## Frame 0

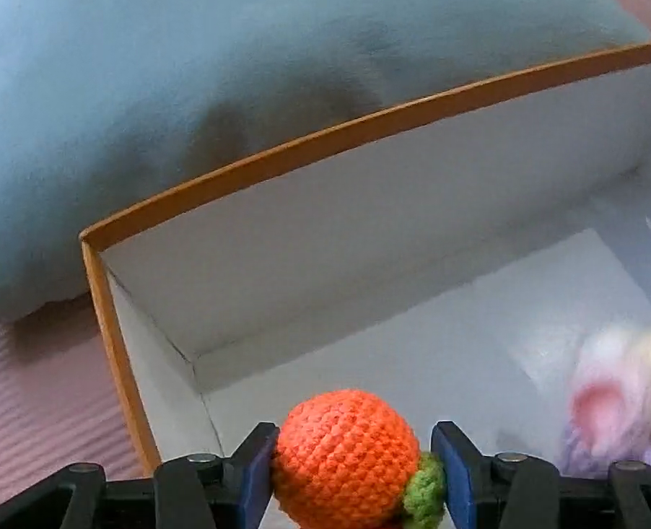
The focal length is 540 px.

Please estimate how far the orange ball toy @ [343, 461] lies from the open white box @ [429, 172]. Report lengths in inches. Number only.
4.5
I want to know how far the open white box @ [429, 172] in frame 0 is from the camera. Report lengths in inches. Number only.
7.6
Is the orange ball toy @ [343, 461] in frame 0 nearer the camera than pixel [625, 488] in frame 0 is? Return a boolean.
false
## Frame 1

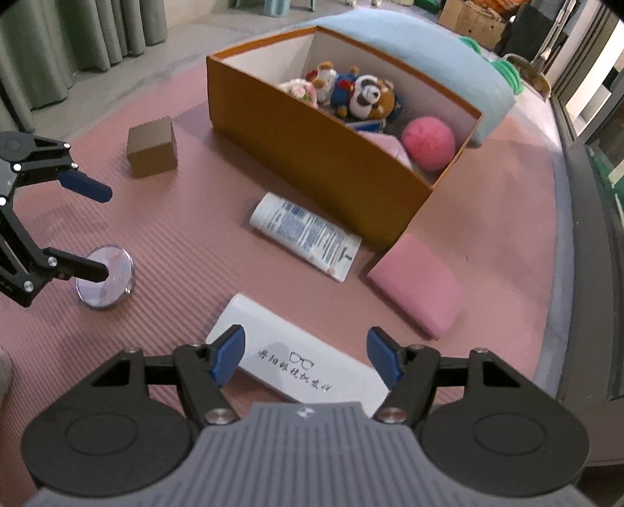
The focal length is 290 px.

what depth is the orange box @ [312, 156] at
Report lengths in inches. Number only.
10.7
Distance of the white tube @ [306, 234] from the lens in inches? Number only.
10.9
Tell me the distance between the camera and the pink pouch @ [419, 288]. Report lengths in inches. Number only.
10.7
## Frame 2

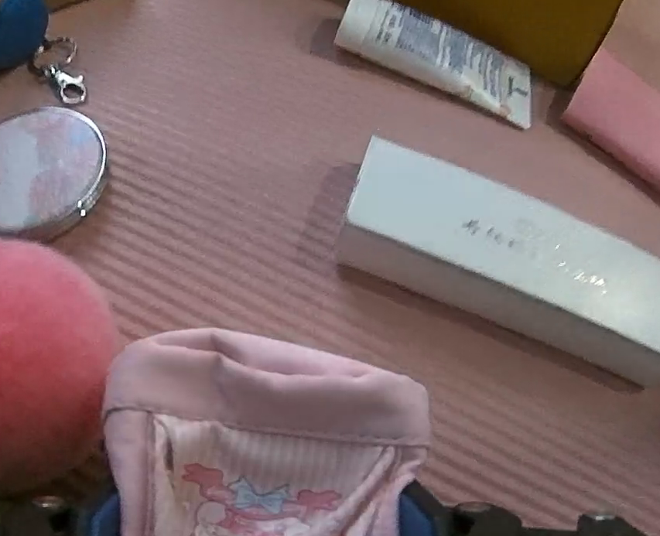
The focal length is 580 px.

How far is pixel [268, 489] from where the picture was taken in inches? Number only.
4.5
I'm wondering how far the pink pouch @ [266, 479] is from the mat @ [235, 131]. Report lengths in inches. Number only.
6.9
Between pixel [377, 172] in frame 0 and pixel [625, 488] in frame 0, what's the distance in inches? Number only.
5.2
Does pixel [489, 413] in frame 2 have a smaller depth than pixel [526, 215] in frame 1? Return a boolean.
true
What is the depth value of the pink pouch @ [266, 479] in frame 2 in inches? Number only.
4.5
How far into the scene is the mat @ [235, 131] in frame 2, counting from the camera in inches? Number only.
9.9
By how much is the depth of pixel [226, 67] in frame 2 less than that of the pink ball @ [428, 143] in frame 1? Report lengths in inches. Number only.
2.6
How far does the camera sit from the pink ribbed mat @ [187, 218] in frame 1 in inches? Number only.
11.3
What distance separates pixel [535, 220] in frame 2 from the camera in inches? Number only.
8.7
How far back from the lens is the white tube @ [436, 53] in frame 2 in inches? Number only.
11.2
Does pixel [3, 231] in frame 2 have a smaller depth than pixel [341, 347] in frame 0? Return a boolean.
true
